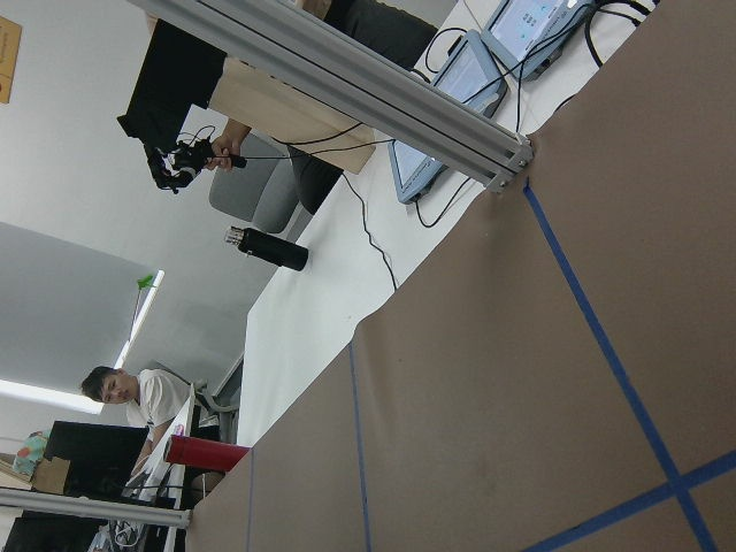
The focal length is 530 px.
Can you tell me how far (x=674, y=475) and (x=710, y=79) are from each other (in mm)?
326

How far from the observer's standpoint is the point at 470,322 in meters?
0.625

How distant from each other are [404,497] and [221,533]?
26.01 inches

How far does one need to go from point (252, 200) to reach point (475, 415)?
7.626 feet

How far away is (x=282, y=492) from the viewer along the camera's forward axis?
92.0cm

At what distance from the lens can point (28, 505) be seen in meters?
1.146

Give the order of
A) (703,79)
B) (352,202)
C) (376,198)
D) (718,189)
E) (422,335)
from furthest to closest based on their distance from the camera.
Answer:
1. (352,202)
2. (376,198)
3. (422,335)
4. (703,79)
5. (718,189)

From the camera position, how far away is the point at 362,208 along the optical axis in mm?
1267

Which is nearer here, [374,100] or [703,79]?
[703,79]

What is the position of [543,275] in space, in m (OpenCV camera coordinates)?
(0.179, 0.001, 0.548)

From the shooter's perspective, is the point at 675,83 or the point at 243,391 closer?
the point at 675,83

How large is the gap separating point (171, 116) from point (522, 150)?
2.933 ft

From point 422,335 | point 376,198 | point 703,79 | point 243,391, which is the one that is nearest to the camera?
point 703,79

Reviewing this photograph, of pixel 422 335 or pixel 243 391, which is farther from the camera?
pixel 243 391

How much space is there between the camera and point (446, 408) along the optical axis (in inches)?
24.20

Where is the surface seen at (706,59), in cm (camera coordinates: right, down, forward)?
(29.3, -18.7, 45.9)

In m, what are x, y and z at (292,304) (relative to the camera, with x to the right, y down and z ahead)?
(-0.214, 0.084, 1.486)

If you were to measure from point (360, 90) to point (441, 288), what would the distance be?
0.282 meters

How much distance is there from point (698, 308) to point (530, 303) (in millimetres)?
172

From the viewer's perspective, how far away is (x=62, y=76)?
2411 millimetres

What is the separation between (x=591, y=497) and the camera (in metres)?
0.426

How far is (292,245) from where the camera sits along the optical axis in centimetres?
148.3

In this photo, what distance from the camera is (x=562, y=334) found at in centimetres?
50.2
